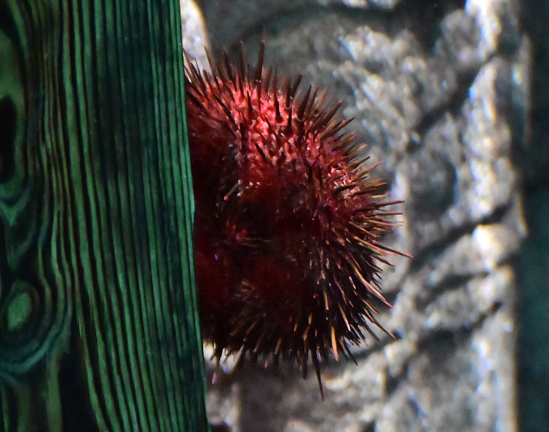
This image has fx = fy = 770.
Operator: length the spiny ball please
A) 7 cm
B) 12 cm
Robot: B)
